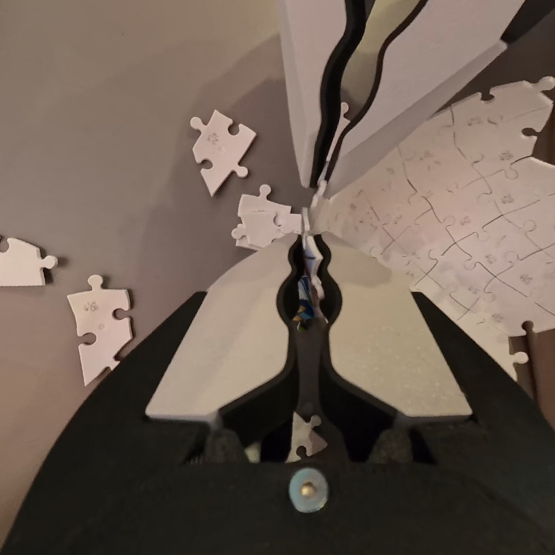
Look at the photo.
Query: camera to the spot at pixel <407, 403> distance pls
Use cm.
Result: 6.4 centimeters
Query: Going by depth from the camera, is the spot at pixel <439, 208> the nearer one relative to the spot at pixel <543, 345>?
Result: yes
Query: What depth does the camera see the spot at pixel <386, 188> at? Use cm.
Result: 15.5 centimeters
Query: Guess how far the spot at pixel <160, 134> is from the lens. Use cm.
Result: 16.3 centimeters
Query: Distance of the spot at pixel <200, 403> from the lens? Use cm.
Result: 6.8 centimeters
